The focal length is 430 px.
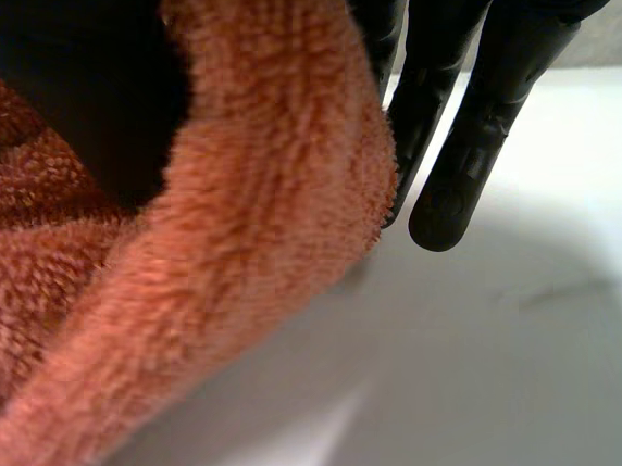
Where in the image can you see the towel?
[245, 243]

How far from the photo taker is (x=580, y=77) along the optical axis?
1.409ft

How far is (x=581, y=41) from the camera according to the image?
501mm

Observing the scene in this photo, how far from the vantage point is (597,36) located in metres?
0.492

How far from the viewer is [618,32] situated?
0.483 meters

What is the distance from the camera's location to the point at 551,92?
0.364 metres
